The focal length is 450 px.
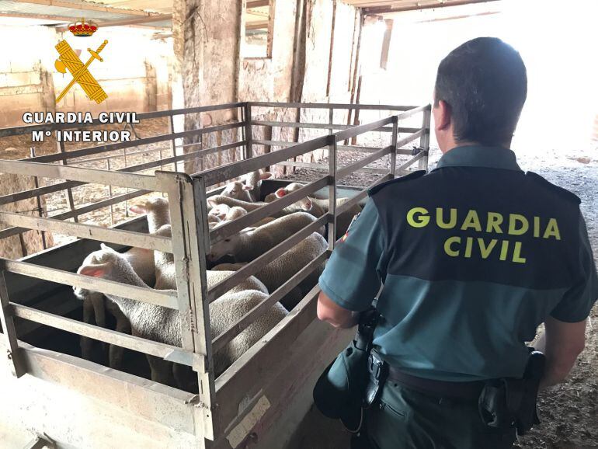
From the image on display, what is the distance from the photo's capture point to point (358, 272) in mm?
1224

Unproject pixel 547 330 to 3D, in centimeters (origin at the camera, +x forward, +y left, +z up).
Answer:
(139, -76, -33)

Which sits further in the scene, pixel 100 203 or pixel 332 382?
pixel 100 203

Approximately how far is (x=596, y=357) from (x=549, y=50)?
18966 mm

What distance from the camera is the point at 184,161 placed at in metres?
5.43

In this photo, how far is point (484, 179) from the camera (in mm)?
1142

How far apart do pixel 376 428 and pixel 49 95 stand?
15.7 meters

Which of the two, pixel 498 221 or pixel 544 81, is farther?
pixel 544 81

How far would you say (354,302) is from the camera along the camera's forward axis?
126 cm

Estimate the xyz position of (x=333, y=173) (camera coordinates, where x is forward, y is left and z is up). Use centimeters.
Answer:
(275, -21, 31)

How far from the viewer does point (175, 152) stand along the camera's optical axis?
4332 millimetres

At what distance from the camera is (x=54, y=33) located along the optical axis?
43.4 feet

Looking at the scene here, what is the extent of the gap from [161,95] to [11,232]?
55.0ft

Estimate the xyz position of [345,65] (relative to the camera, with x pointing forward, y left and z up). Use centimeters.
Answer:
(1023, -105, 360)

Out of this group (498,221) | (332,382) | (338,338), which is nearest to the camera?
(498,221)

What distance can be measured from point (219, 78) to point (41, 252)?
3.50m

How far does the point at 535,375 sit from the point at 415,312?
47 centimetres

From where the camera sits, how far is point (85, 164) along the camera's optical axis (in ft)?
26.7

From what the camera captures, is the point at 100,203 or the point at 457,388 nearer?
the point at 457,388

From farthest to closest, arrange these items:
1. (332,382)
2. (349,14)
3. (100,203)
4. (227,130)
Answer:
(349,14), (227,130), (100,203), (332,382)

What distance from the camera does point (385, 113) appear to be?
539 inches

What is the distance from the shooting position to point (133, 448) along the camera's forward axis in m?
1.89

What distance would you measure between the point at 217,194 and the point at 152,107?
49.0ft
